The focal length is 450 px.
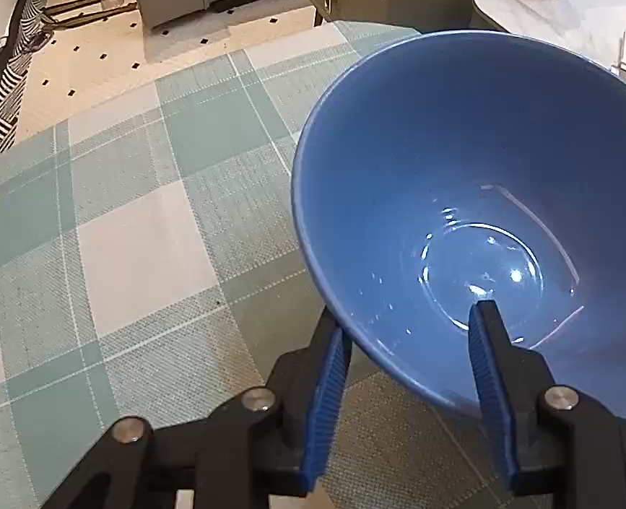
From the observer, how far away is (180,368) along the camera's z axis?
0.671ft

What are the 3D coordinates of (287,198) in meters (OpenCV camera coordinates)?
(-0.014, -0.031, 0.246)

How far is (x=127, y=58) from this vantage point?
3.401 ft

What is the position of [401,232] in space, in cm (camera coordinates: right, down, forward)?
(3.8, -0.9, 18.6)

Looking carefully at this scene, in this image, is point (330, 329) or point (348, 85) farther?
point (348, 85)

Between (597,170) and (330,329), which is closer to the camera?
(330,329)

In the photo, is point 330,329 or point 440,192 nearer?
point 330,329

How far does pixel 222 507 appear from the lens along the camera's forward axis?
6.0 cm

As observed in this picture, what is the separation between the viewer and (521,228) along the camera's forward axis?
0.194 m

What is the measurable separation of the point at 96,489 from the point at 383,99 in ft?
0.529

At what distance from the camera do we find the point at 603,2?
1.622ft

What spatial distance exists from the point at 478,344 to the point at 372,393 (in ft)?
0.333

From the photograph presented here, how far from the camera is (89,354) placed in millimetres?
210

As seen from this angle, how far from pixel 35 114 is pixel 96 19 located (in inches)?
16.79

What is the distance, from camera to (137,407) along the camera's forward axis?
0.644ft

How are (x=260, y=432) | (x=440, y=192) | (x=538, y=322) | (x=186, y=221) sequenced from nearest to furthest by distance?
1. (x=260, y=432)
2. (x=538, y=322)
3. (x=440, y=192)
4. (x=186, y=221)

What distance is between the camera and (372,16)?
25.34 inches

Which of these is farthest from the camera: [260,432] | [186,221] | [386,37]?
[386,37]

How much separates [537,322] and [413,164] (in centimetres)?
9.0

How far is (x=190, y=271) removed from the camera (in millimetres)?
229

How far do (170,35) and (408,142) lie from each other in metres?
1.129

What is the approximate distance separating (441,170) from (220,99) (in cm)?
16.9

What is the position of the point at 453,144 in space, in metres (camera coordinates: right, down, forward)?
(0.064, -0.050, 0.191)
